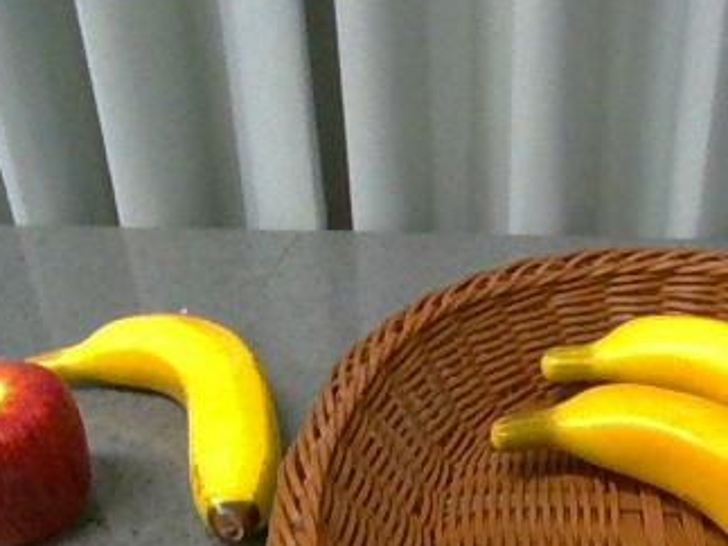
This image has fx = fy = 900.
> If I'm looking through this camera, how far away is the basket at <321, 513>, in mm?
264 millimeters
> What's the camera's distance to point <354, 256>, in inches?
24.2 inches
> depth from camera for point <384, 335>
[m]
0.360 meters
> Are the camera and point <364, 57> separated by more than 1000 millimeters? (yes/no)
no
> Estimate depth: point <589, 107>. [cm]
61.9 centimeters
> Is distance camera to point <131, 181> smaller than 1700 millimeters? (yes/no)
yes
